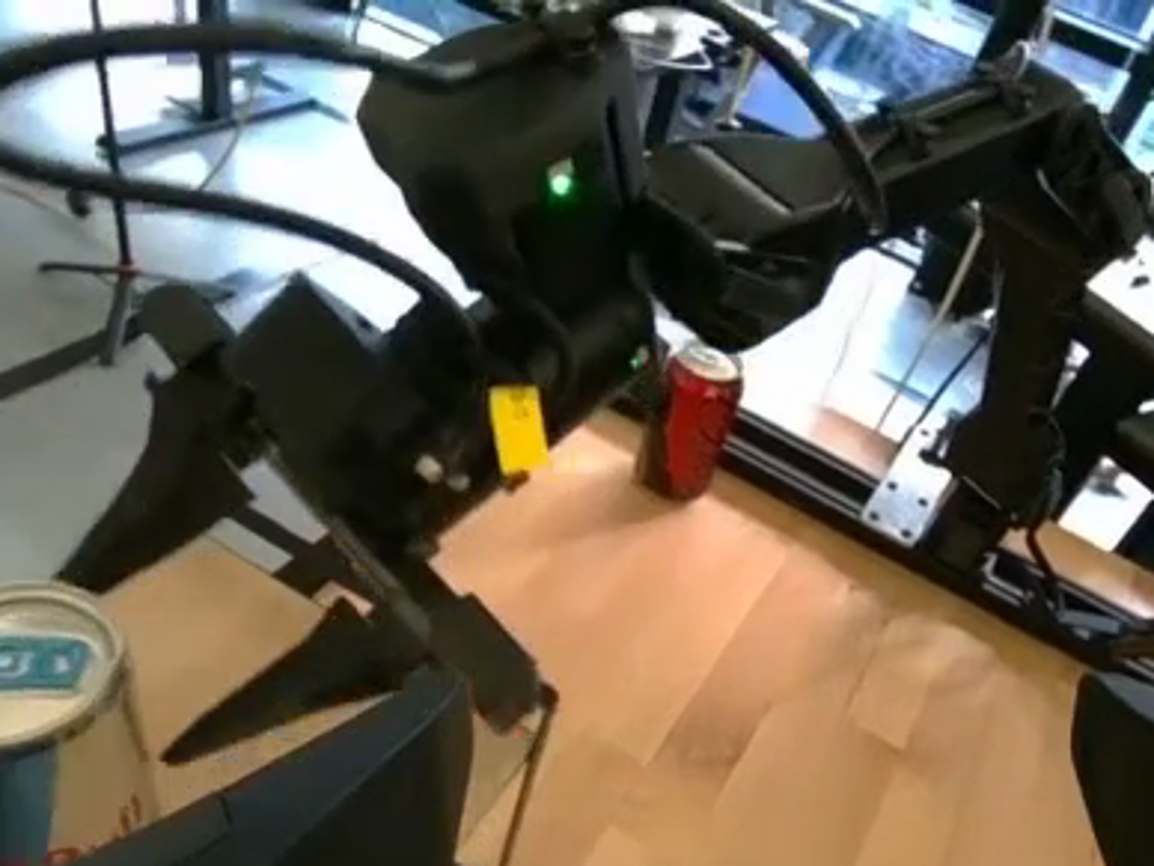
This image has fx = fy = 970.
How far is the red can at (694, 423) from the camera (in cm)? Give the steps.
True size ≈ 6.3 cm
Edges: (651, 409), (727, 435)
Size in pixels = sqrt((727 - 651)^2 + (435 - 409)^2) = 80 px
Distance from the camera = focal length * true size / size in pixels = 970 * 6.3 / 80 = 76.4 cm
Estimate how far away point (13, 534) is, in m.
1.595
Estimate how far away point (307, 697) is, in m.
0.296
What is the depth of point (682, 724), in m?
0.634
